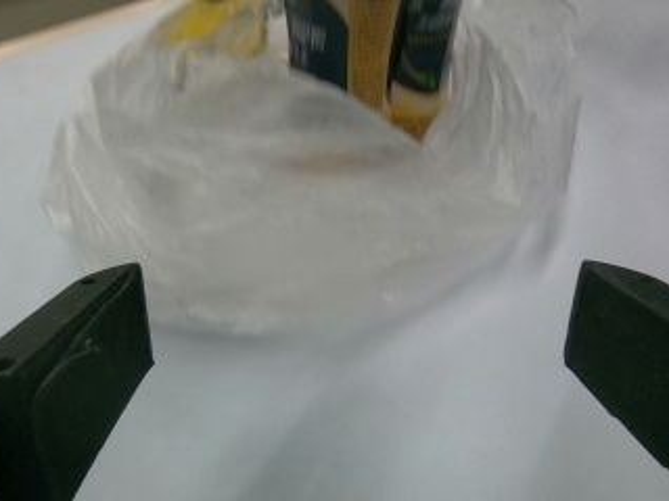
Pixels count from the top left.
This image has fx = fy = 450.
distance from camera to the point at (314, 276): 20.5 cm
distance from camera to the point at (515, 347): 19.4 cm
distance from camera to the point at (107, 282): 8.3 cm
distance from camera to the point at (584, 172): 27.7 cm
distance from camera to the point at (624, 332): 8.1 cm
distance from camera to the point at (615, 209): 25.7 cm
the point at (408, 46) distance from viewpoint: 24.1 cm
